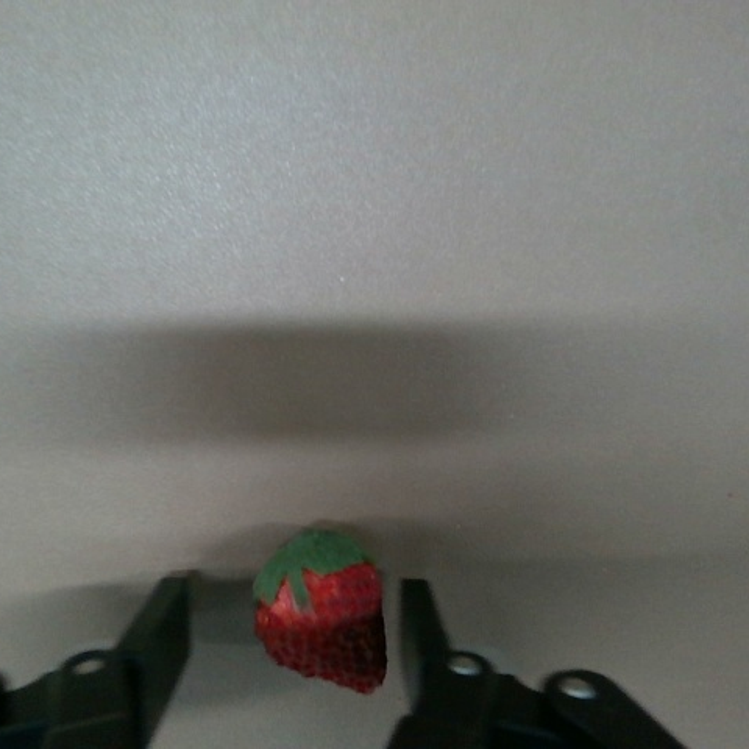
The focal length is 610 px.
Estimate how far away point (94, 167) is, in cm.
13.1
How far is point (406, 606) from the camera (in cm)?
14.4
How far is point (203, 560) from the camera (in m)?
0.15
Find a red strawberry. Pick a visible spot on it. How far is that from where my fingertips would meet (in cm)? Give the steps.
Where the fingertips would meet: pixel (293, 609), depth ≈ 16.4 cm
Red strawberry: pixel (317, 592), depth ≈ 13.5 cm
Forward = object depth - fingertip depth = 13.5 - 16.4 = -2.9 cm
Right of the fingertips ≈ 0.7 cm
Down from the fingertips ≈ -1.5 cm
Straight-line distance = √(forward² + right² + down²) = √((-2.9)² + 0.7² + (-1.5)²) = 3.3 cm
